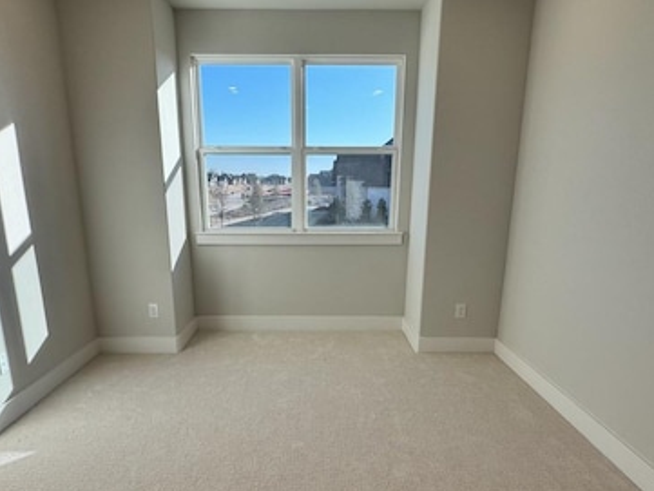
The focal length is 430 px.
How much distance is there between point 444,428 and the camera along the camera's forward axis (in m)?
2.29

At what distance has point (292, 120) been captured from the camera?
383cm

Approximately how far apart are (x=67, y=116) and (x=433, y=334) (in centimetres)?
316

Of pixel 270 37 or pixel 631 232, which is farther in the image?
pixel 270 37

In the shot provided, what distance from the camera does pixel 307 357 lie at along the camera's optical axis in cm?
330

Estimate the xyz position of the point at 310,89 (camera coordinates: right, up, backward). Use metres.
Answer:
(-0.15, 1.23, -3.83)

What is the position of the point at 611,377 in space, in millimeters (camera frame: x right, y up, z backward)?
(1435, -692, -2131)

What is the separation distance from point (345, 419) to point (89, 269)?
2.30m

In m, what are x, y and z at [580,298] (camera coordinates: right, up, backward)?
(1.42, -0.33, -2.44)

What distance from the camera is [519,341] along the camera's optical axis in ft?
10.2

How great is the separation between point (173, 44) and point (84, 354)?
97.8 inches

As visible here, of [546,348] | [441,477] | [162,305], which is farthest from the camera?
[162,305]

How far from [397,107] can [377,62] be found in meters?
0.39

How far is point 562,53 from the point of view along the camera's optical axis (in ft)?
9.35

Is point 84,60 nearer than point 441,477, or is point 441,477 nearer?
point 441,477

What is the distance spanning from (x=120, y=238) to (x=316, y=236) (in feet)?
5.21

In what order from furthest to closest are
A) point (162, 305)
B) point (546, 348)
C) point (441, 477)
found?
point (162, 305) → point (546, 348) → point (441, 477)

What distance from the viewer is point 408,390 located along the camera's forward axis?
2760mm

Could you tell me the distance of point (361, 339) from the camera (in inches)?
147

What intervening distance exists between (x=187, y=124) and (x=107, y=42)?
0.77 m

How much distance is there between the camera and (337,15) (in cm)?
375

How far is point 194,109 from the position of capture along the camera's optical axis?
12.3 feet

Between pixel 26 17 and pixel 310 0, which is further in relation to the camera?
pixel 310 0
